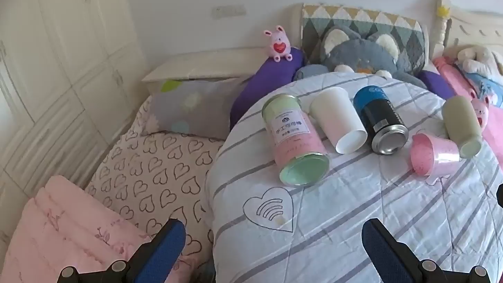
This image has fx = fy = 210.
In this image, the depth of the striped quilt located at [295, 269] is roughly 20.7cm.
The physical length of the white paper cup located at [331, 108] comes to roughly 10.1cm.
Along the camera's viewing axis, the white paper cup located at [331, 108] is 29.6cm out.
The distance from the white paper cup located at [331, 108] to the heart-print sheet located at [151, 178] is 88.8cm.
